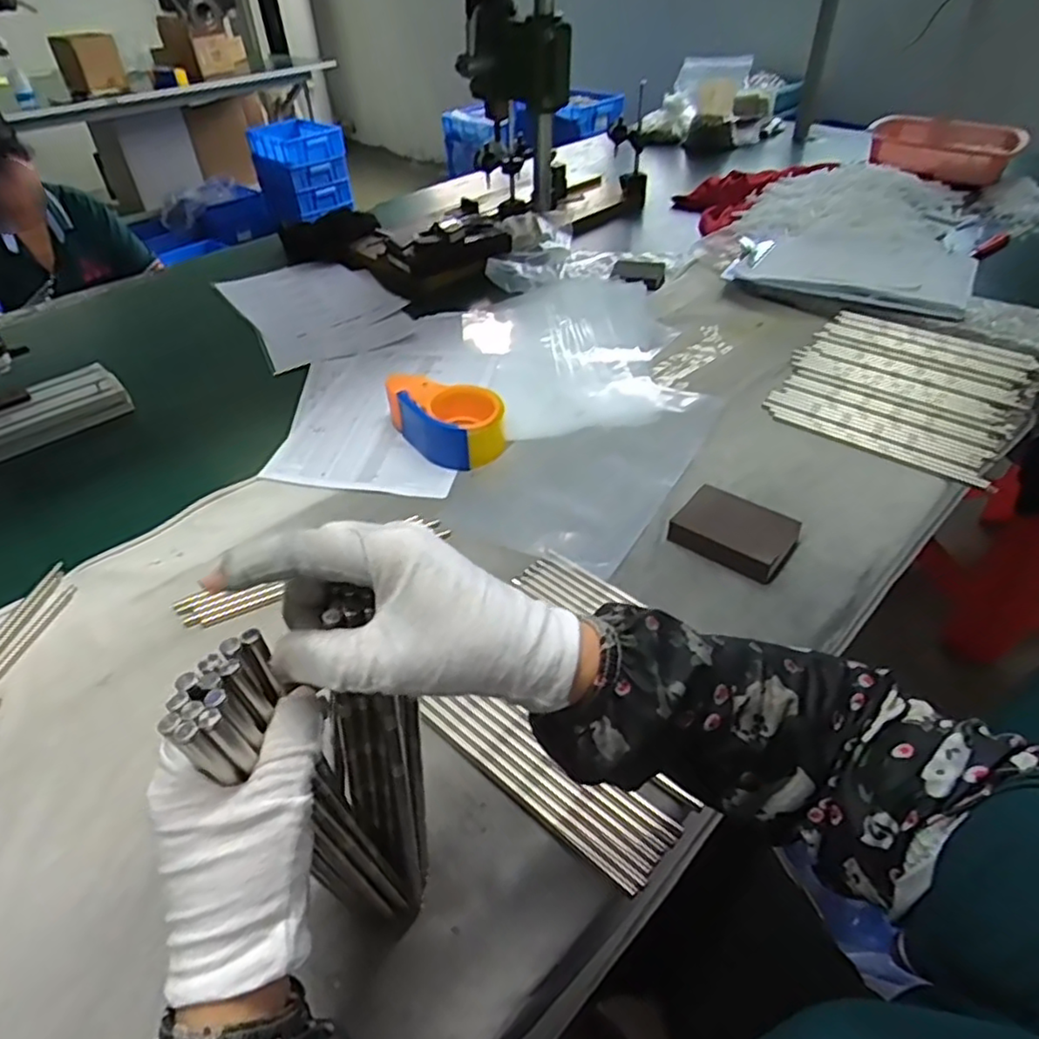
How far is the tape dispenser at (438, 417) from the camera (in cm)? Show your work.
Edges: (392, 421), (504, 421)
True size ≈ 12.5 cm
Size in the image = 504 − 392 = 112 px
Focal length ≈ 650 px
Distance from the camera = focal length × true size ÷ size in the image = 650 × 12.5 ÷ 112 = 72.5 cm
